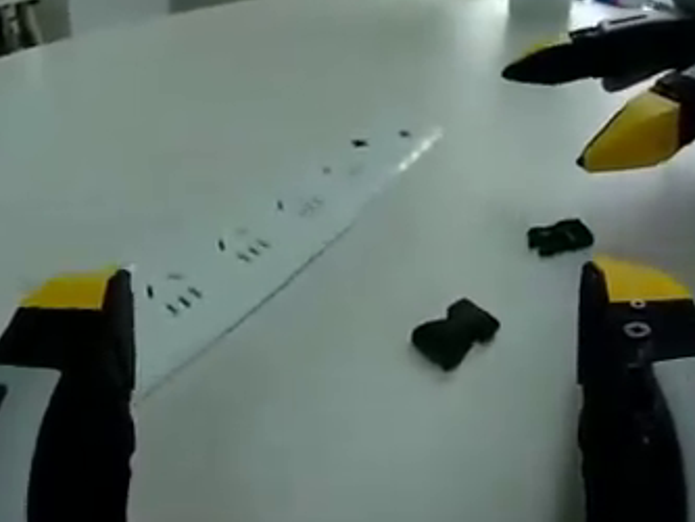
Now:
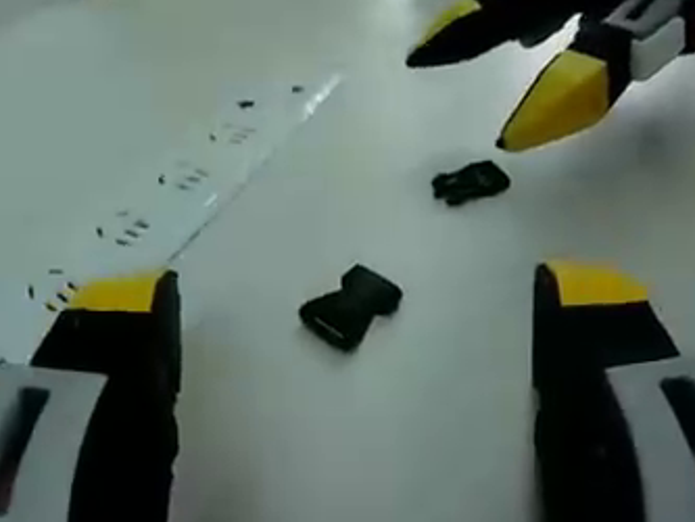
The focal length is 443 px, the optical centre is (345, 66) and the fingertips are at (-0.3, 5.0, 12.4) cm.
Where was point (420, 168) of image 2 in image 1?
[517, 219]
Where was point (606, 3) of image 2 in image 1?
[685, 61]
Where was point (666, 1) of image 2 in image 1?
out of view
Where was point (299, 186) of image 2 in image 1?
[408, 224]
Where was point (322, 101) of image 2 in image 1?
[428, 148]
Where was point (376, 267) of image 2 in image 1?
[478, 302]
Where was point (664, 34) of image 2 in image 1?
out of view
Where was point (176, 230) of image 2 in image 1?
[296, 251]
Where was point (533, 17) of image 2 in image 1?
[617, 64]
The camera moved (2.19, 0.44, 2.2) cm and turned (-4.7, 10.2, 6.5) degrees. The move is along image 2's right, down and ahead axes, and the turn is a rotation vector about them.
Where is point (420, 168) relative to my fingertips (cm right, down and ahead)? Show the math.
In image 1: (517, 219)
Lens distortion: too large to triangulate
Depth ≈ 19.9 cm
Right of the camera ≈ 3.5 cm
Down from the camera ≈ 4.7 cm
From the fingertips = (right, down, depth) - fingertips = (3.5, 4.7, 19.9) - (-0.3, 5.0, 12.4) = (3.8, -0.3, 7.5) cm
Is that point where the fingertips would close? no
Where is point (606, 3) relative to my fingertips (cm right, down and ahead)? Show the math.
In image 1: (685, 61)
Lens distortion: too large to triangulate
Depth ≈ 21.3 cm
Right of the camera ≈ 14.5 cm
Down from the camera ≈ -3.5 cm
From the fingertips = (right, down, depth) - fingertips = (14.5, -3.5, 21.3) - (-0.3, 5.0, 12.4) = (14.8, -8.5, 8.9) cm
Is that point where the fingertips would close? no
